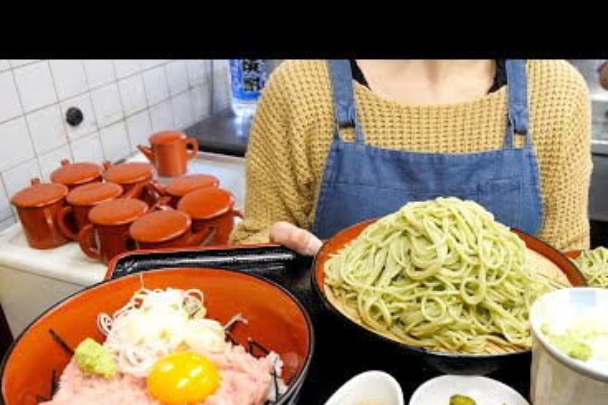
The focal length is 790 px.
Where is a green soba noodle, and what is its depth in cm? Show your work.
Position in the image: (440, 278)
Endpoints: (327, 260), (549, 290)
Size in pixels = √((549 − 327)² + (290 − 260)²) = 224 px
True size ≈ 16.3 cm
Depth = focal length × true size / size in pixels = 790 × 16.3 / 224 = 57.5 cm
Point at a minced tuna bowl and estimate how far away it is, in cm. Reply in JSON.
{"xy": [157, 381], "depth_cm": 46.8}
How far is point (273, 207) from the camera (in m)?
0.755
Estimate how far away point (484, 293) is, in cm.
56.1
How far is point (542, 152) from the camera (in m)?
0.751
